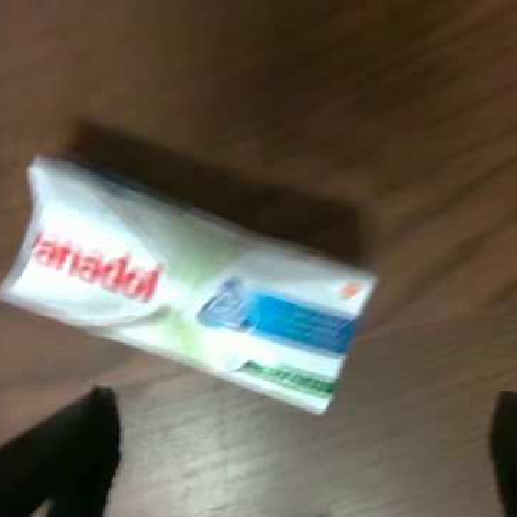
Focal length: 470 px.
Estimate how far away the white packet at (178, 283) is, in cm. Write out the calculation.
Real span ≈ 11.1 cm
Opposite edges: (28, 229), (348, 345)
Span in the image = √((348 − 28)² + (345 − 229)²) = 340 px
Depth = focal length × real span / span in the image = 470 × 11.1 / 340 = 15.3 cm
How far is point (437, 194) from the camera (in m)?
0.180
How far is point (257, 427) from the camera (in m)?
0.189
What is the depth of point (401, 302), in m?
0.184
